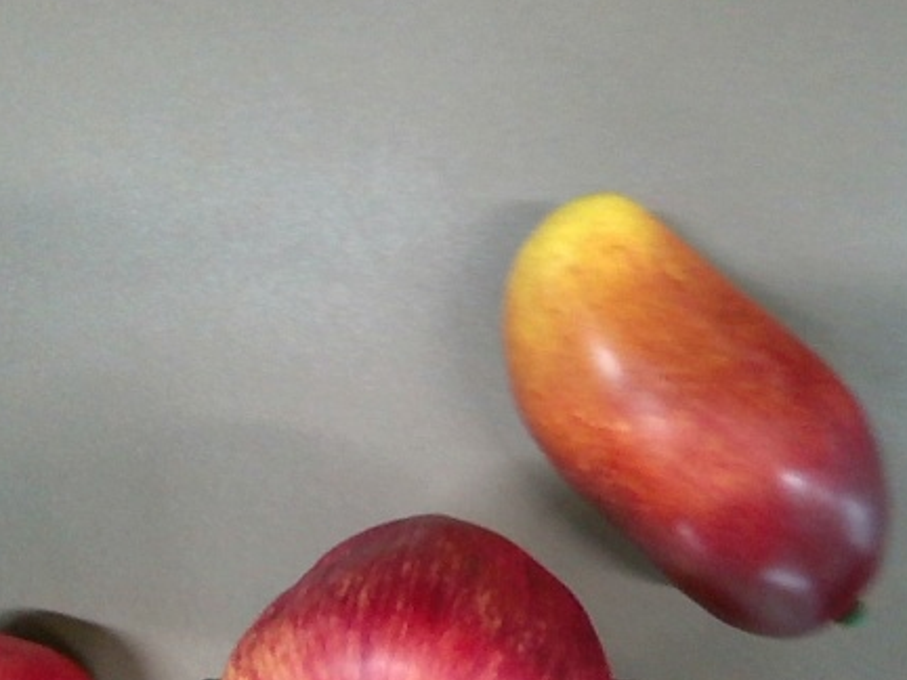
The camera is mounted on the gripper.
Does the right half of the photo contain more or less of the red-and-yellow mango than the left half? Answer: more
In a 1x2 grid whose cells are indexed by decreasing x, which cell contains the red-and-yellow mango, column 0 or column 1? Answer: column 0
